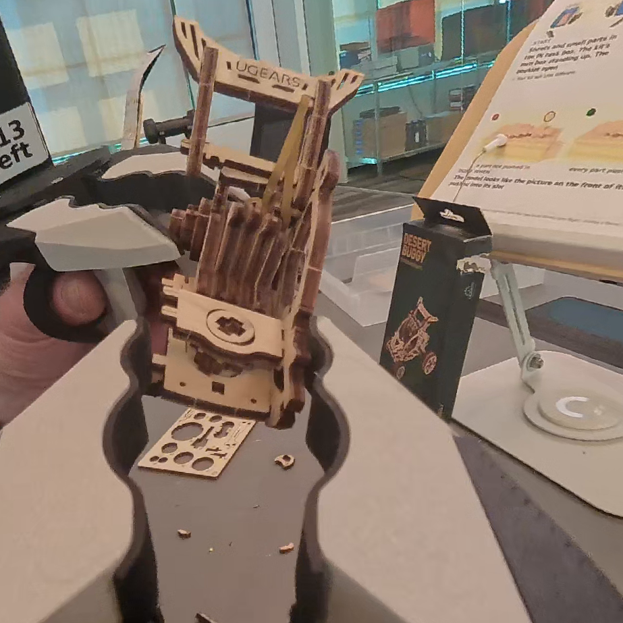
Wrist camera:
In this image, the depth of the spot at (303, 310) is roughly 5.4 in.
Along the optical axis, the spot at (96, 98) is offset behind the spot at (611, 498) by 173.0 in.
The spot at (618, 365) appears at a camera distance of 23.3 in.
In the real scene, the spot at (611, 498) and the spot at (96, 98) are separated by 207.7 in, point to point.
